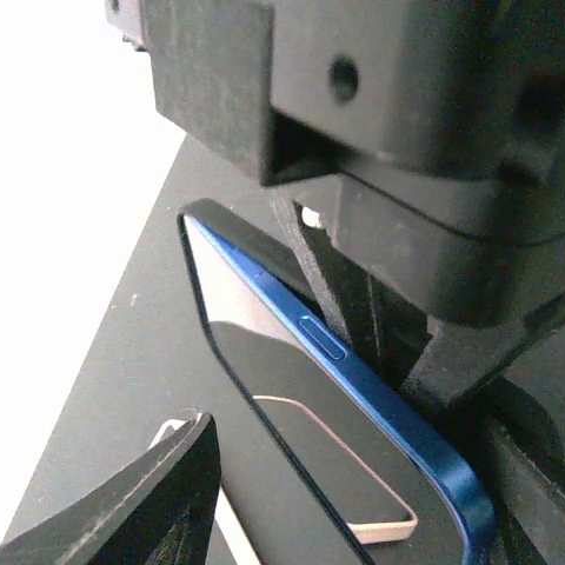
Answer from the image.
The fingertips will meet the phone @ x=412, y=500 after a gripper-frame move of fourteen millimetres right, eleven millimetres down and four millimetres back.
